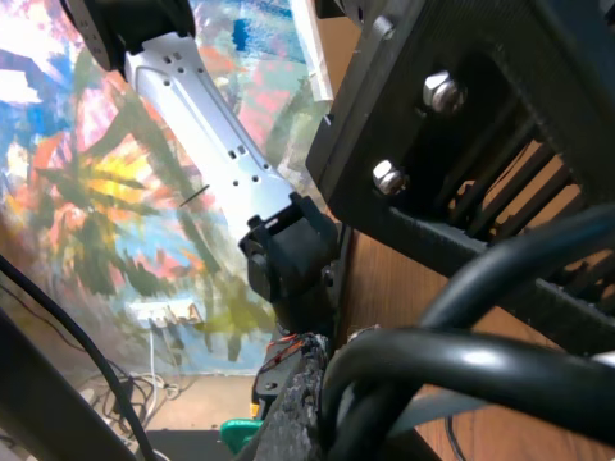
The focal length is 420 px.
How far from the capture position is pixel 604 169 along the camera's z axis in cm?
5.9

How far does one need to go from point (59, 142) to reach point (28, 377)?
114.8 cm

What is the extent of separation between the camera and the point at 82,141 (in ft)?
3.62

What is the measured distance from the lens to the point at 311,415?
0.221 feet

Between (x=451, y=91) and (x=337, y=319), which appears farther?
(x=337, y=319)

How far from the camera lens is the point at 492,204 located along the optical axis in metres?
0.08

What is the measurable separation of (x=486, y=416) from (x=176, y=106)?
1.265 ft

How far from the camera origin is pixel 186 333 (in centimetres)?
146.8

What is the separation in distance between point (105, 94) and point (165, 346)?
90.3 cm

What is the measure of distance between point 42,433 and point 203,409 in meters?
1.42

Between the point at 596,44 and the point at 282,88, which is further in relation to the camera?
the point at 282,88

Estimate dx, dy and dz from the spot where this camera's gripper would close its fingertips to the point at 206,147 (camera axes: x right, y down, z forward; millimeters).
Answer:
(-94, -108, 282)

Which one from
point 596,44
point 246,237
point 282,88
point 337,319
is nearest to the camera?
point 596,44

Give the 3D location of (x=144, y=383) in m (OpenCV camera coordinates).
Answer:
(-0.619, 0.582, 1.605)

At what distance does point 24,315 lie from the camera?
1448 millimetres

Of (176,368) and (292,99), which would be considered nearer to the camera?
(292,99)

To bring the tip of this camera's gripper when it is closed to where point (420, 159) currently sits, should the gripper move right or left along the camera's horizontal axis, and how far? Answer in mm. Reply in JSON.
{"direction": "right", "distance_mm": 19}

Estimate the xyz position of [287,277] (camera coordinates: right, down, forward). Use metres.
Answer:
(-0.018, 0.042, 0.380)

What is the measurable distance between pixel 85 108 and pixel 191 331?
30.80 inches

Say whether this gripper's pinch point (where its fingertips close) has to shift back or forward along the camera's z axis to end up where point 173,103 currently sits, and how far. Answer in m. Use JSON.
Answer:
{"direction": "forward", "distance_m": 0.279}

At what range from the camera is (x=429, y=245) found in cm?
9.0

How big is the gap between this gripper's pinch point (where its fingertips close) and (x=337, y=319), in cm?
38.4

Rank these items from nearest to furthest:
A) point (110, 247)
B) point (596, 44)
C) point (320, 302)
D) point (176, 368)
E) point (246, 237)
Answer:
point (596, 44) < point (246, 237) < point (320, 302) < point (110, 247) < point (176, 368)

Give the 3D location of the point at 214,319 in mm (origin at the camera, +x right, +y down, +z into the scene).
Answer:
(-307, 296, 1399)

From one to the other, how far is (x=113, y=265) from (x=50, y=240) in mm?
205

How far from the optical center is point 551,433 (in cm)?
32.8

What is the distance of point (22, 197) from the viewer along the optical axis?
125.3 centimetres
